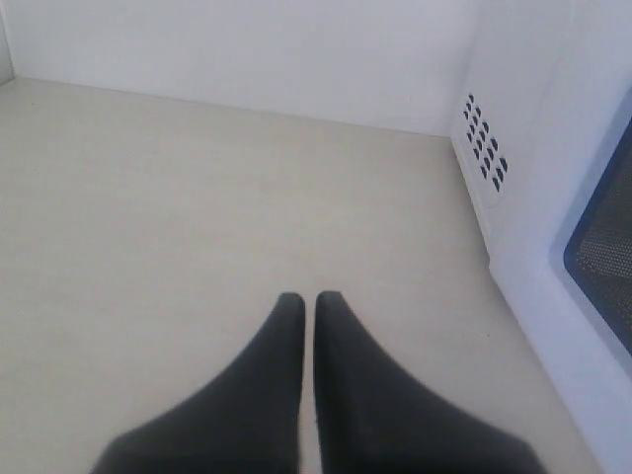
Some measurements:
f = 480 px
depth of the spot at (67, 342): 12.8 inches.
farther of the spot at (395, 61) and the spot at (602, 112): The spot at (395, 61).
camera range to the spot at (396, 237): 18.4 inches.
